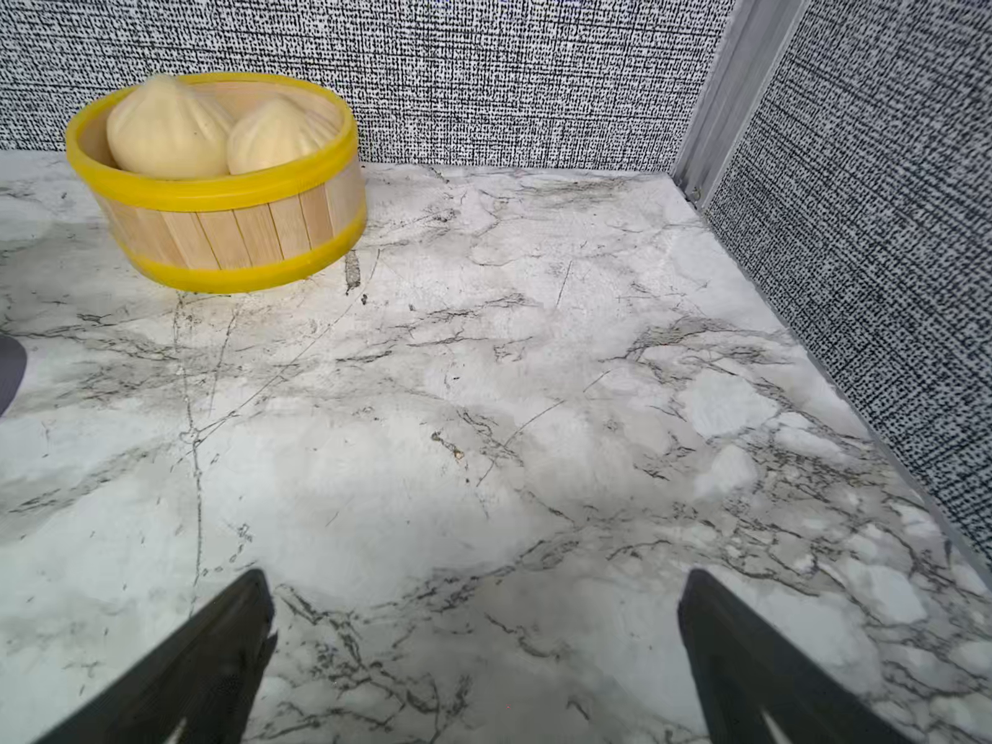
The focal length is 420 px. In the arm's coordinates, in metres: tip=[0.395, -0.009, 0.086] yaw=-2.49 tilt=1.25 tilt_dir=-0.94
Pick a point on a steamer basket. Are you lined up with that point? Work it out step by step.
Steamer basket: at (229, 234)
Where the gripper would land if lowered straight down: (466, 670)
Error right in the image ≈ -0.142 m
Error up in the image ≈ 0.181 m
Image right, in the arm's axes = (cos(yaw), sin(yaw)) = (cos(-2.49), sin(-2.49)) = (-0.795, -0.606)
Image up, in the arm's axes = (-sin(yaw), cos(yaw)) = (0.606, -0.795)
Move = error right * image right + error up * image up = -0.142 * (-0.795, -0.606) + 0.181 * (0.606, -0.795) = (0.223, -0.058) m
Target = tip + move = (0.395, -0.009) + (0.223, -0.058) = (0.618, -0.067) m
Distance to move = sqrt(0.223^2 + (-0.058)^2) = 0.230 m
Lined up (within 0.02 m)? 0.230 >= 0.02, so no
